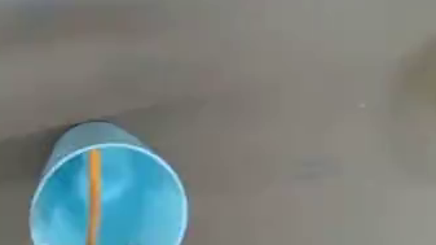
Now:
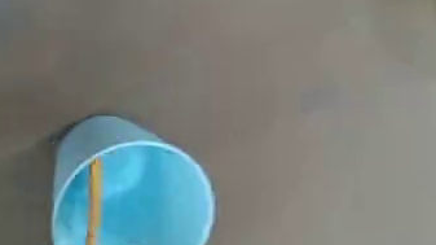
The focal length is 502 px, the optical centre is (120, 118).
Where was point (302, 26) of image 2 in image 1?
[312, 100]
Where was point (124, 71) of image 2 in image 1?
[140, 91]
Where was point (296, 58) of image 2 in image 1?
[300, 129]
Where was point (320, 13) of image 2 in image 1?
[332, 93]
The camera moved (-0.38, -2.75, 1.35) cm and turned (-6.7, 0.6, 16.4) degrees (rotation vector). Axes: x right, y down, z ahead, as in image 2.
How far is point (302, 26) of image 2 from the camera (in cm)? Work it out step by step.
In image 1: (312, 100)
Lens distortion: small
Corrected for the turn = (312, 100) rotated by (6.7, -0.6, -16.4) degrees = (288, -12)
Shift in y = -12 - 26 = -38 px
Pixels from centre = -12 - 118 = -130 px
Depth = (focal length * move down - pixels from centre * move ahead) / shift = (502 * (-2.75) - (-130) * 1.35) / (-38) = (-1380.5 - (-175.5)) / (-38) = -1205 / (-38) = 31.7 cm
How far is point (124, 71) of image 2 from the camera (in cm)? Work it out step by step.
In image 1: (140, 91)
Lens distortion: small
Corrected for the turn = (140, 91) rotated by (6.7, -0.6, -16.4) degrees = (118, 28)
Shift in y = 28 - 71 = -43 px
Pixels from centre = 28 - 118 = -90 px
Depth = (focal length * move down - pixels from centre * move ahead) / shift = (502 * (-2.75) - (-90) * 1.35) / (-43) = (-1380.5 - (-121.5)) / (-43) = -1259 / (-43) = 29.3 cm
